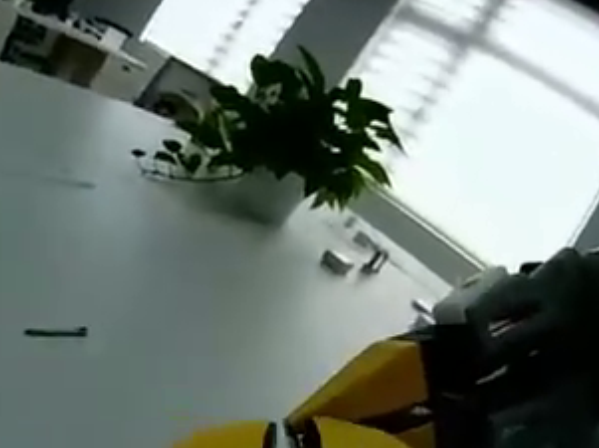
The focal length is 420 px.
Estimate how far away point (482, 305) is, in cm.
13.5
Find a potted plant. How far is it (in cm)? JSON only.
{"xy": [289, 140], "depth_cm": 81.7}
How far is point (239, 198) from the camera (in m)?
0.872
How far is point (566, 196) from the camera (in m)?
2.026
